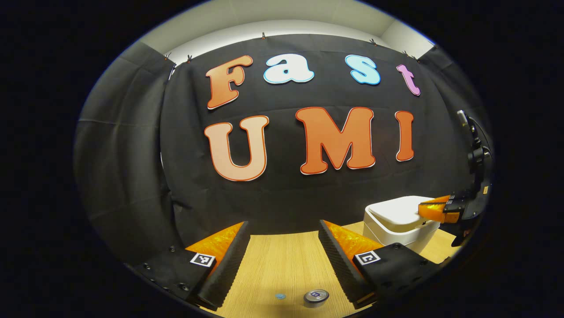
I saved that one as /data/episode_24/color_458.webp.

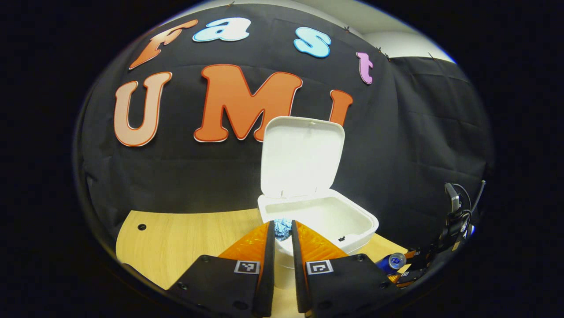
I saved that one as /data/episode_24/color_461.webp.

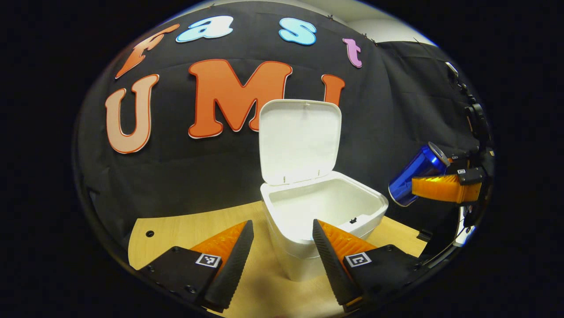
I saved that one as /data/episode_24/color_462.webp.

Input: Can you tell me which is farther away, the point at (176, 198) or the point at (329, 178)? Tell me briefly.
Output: The point at (176, 198).
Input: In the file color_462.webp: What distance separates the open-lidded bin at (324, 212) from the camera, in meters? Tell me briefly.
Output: Close to 0.392 m.
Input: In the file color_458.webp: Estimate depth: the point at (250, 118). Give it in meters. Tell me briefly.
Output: Estimated at 0.516 m.
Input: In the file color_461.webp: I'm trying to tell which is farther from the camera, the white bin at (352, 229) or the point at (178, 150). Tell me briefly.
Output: The point at (178, 150) is farther.
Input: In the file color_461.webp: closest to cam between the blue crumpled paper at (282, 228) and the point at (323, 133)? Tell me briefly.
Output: The blue crumpled paper at (282, 228) is closer to the camera.
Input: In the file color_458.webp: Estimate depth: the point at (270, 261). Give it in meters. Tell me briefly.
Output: 0.388 m from the camera.
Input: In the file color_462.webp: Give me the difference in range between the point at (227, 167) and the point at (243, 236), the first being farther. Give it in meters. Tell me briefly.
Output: Depth difference is 0.404 m.
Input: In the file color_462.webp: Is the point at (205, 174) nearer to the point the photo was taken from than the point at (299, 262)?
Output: No
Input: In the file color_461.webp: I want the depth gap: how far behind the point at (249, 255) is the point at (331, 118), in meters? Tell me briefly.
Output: 0.522 m.
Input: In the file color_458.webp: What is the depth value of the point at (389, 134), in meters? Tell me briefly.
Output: 0.481 m.
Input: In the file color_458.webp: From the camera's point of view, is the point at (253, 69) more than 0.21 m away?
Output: Yes
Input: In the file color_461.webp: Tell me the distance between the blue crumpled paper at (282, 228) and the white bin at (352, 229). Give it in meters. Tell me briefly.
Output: Best guess: 0.243 m.
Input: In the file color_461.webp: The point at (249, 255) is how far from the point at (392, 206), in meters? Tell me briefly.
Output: Roughly 0.723 m.
